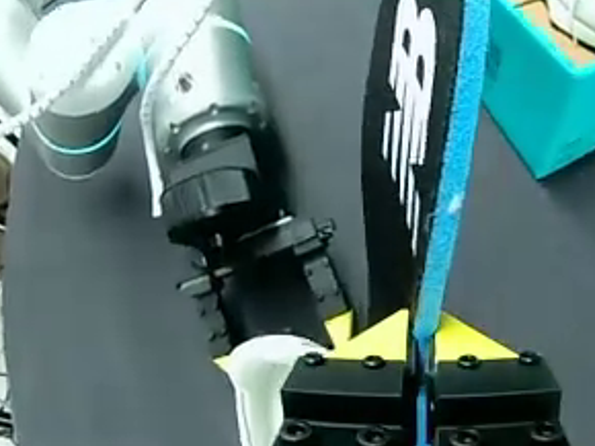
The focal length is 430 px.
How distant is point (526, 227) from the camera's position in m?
0.33

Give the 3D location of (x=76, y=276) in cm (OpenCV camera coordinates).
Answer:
(-26.5, 7.0, 46.2)

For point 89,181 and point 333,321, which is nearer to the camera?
point 333,321

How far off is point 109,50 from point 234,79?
11.1 centimetres

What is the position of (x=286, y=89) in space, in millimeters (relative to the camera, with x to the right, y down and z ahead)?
(-16, -148, 472)

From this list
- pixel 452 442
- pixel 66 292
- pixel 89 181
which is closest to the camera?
pixel 452 442

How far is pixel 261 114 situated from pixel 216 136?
0.144 ft

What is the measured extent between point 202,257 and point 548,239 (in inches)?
11.24

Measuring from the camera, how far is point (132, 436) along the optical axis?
36.6 cm

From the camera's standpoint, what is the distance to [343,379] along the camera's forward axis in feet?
0.29

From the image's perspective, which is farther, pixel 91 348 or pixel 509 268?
pixel 91 348

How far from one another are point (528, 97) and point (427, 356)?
273 mm

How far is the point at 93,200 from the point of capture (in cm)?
50.0

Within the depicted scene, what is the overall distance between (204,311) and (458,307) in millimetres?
201

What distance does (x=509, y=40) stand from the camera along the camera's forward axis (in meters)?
0.28

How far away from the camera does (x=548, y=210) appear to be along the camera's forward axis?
1.068 ft

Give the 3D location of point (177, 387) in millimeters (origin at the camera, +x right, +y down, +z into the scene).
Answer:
(-119, 152, 372)

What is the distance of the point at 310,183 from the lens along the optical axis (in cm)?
41.1

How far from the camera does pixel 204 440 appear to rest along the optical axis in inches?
13.60

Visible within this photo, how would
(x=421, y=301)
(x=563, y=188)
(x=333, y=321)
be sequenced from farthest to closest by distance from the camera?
1. (x=563, y=188)
2. (x=333, y=321)
3. (x=421, y=301)

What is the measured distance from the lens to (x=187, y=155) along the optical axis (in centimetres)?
31.9

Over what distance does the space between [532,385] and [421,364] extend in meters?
0.03
